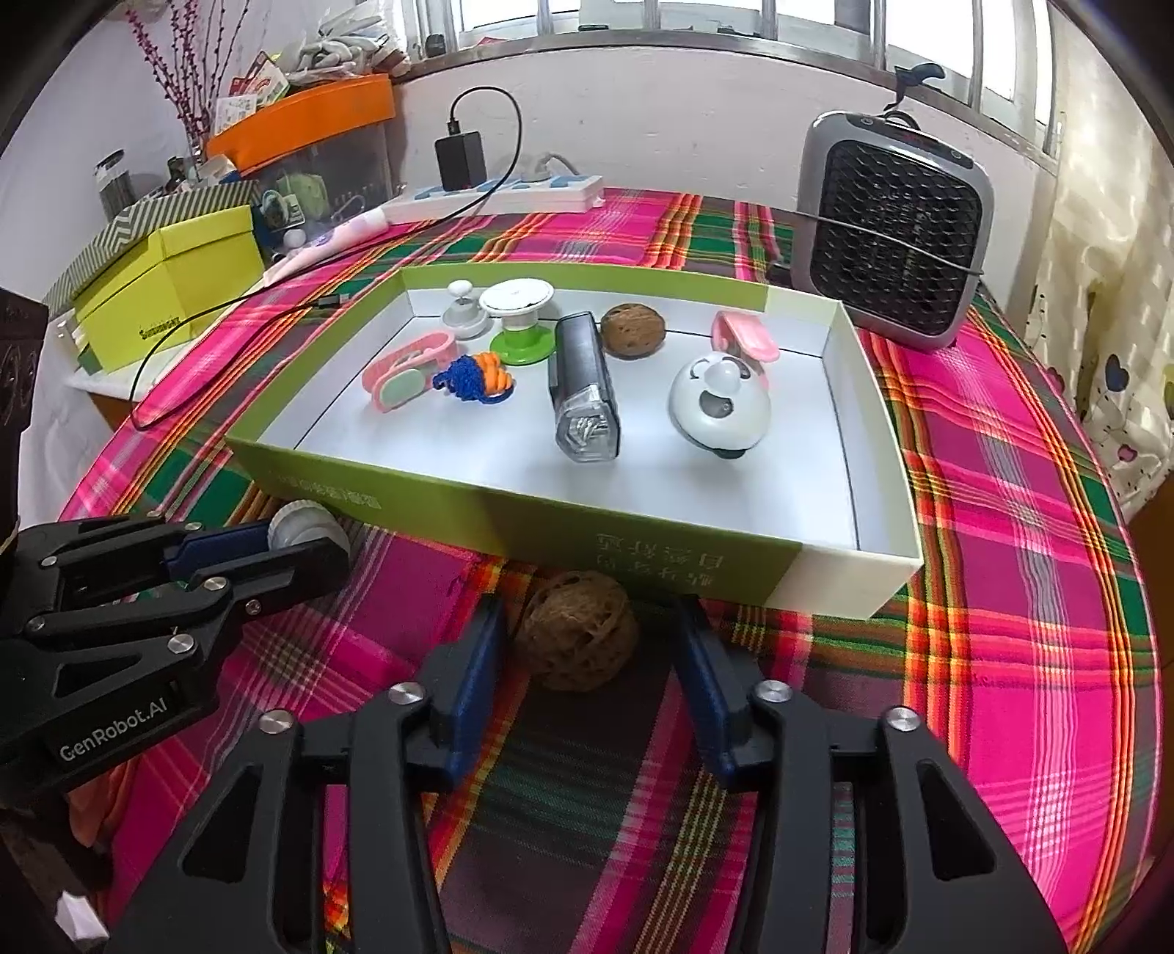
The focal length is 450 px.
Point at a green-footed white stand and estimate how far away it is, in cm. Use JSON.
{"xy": [517, 315], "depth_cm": 18.8}
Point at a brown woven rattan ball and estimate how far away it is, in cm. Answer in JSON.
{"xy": [576, 630], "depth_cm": 10.1}
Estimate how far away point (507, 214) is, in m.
0.385
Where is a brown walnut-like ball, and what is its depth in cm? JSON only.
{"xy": [634, 330], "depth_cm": 18.5}
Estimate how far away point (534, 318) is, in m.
0.193
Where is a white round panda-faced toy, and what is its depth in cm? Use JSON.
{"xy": [719, 403], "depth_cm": 15.6}
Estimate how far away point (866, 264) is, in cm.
19.0
